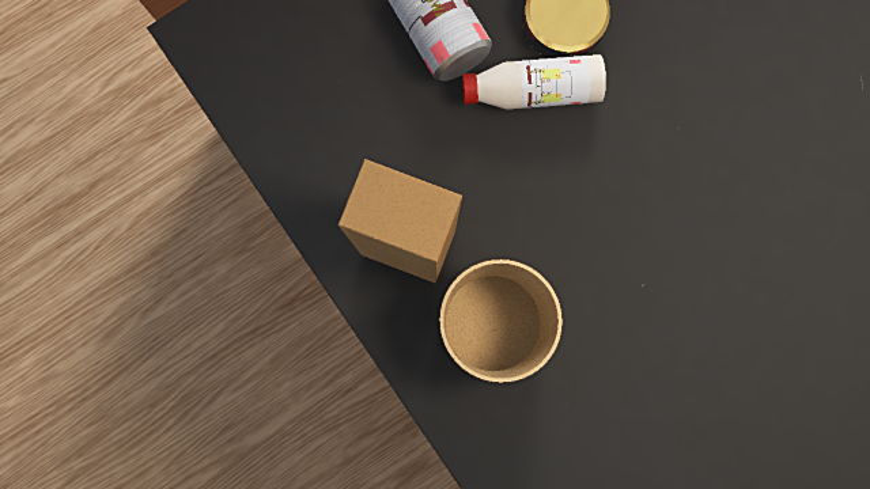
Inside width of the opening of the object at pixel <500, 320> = 10.0 cm
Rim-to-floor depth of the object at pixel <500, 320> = 9.0 cm
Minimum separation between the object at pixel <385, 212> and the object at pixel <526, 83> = 12.2 cm
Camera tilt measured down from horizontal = 83 deg
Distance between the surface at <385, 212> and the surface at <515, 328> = 24.2 cm
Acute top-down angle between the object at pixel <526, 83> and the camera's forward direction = 84 deg
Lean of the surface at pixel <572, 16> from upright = 90 deg
